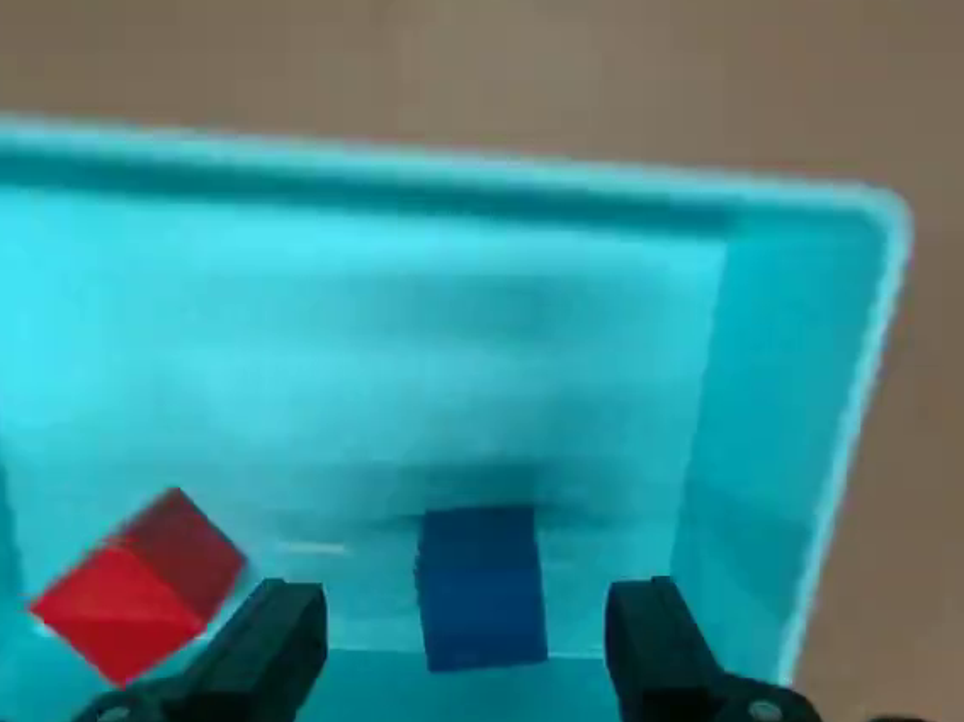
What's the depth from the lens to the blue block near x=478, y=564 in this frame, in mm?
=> 259 millimetres
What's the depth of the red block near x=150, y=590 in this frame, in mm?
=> 248 millimetres
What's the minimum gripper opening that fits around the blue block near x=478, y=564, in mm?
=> 47 millimetres
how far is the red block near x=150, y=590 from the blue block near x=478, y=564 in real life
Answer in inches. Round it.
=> 5 inches
